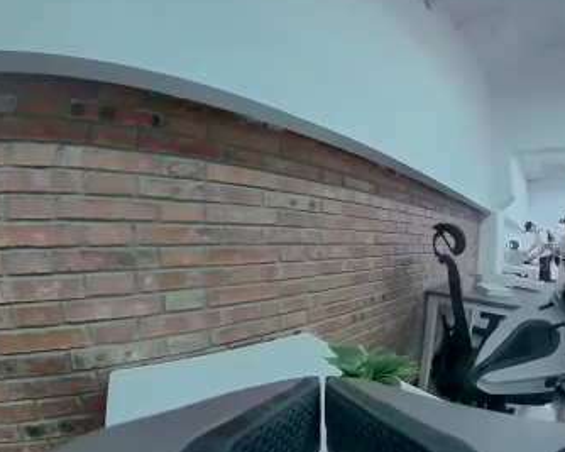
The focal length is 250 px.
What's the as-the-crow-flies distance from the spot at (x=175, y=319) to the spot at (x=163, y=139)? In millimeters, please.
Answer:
about 482mm
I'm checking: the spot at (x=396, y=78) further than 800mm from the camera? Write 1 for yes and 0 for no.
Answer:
1
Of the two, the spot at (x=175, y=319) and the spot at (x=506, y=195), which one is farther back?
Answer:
the spot at (x=506, y=195)
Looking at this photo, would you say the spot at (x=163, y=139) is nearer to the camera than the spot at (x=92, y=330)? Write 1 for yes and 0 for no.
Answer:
0
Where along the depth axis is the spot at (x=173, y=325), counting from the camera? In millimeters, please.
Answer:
about 653mm
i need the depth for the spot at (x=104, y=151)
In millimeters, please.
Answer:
about 571mm
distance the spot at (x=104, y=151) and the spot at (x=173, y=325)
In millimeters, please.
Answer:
about 481mm
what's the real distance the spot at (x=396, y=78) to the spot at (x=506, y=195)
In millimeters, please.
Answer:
about 2202mm
